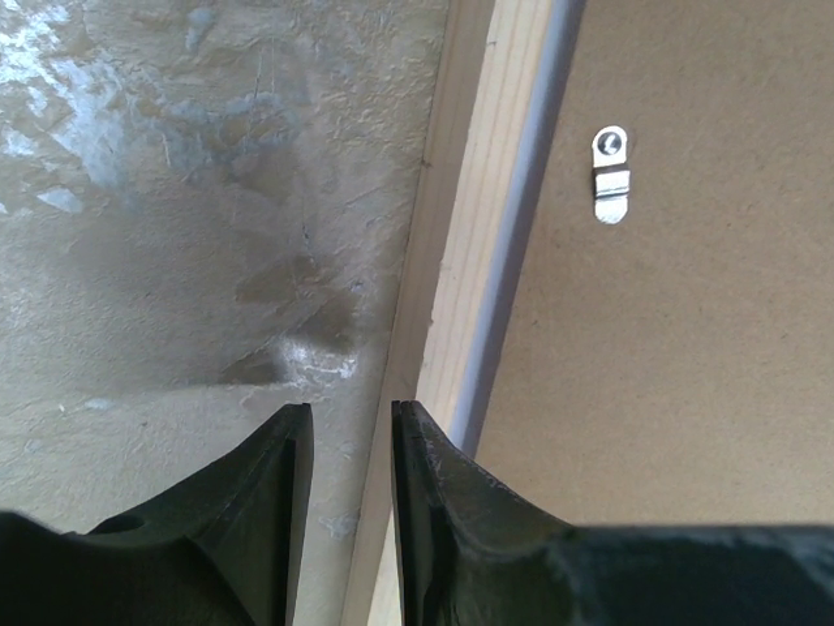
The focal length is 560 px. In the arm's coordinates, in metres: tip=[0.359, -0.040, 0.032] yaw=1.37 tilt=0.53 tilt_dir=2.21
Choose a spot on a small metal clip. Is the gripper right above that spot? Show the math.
Small metal clip: pixel (610, 142)
Spot straight below the gripper: (330, 375)
Gap right in the picture ≈ 0.081 m
Gap up in the picture ≈ 0.063 m
Picture right, in the arm's axes = (cos(yaw), sin(yaw)) = (cos(1.37), sin(1.37)) = (0.199, 0.980)
Picture up, in the arm's axes = (-sin(yaw), cos(yaw)) = (-0.980, 0.199)
Move = gap right × picture right + gap up × picture up = 0.081 × (0.199, 0.980) + 0.063 × (-0.980, 0.199) = (-0.046, 0.092) m
Target = tip + move = (0.359, -0.040) + (-0.046, 0.092) = (0.313, 0.052) m
Distance to move = √((-0.046)² + 0.092²) = 0.103 m
Lined up (within 0.02 m)? 0.103 ≥ 0.02, so no
